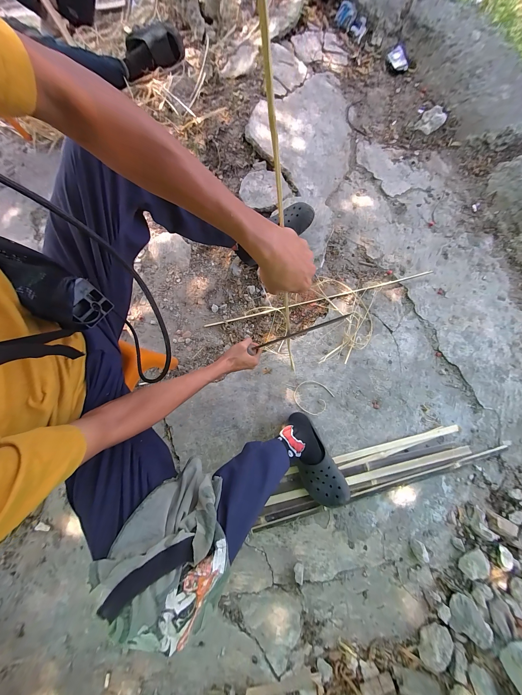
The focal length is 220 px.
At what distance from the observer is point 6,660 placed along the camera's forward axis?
24.97 inches

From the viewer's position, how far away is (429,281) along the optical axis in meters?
0.87

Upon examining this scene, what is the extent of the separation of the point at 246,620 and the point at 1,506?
33.28 inches

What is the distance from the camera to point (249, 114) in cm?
94.4

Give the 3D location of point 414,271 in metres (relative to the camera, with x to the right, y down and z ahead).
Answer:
(0.608, -0.300, 0.879)

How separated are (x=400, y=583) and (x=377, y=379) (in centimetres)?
63.7

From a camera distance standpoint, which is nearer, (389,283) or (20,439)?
(20,439)

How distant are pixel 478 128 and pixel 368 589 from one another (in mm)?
1804

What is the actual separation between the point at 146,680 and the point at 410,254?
5.344 feet

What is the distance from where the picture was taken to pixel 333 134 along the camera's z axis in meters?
0.98

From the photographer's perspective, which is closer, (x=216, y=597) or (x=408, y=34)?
(x=216, y=597)

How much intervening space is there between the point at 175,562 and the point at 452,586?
912 mm

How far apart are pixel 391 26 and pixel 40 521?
2512mm

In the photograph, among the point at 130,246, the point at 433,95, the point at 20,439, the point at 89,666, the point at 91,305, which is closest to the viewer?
the point at 20,439

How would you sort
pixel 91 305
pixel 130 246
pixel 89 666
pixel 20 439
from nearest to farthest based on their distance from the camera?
pixel 20 439
pixel 91 305
pixel 130 246
pixel 89 666

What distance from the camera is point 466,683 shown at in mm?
611

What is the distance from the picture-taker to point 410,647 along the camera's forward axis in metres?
0.66

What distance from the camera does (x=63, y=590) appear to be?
674 millimetres

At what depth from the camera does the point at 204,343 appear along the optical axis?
835 mm

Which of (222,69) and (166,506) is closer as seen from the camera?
(166,506)

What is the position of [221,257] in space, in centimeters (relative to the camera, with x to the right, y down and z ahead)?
(-15.9, -36.4, 89.4)

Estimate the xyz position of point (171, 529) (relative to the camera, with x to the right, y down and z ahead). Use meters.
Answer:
(-0.144, 0.292, 0.356)

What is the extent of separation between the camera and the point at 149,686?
62.0 cm
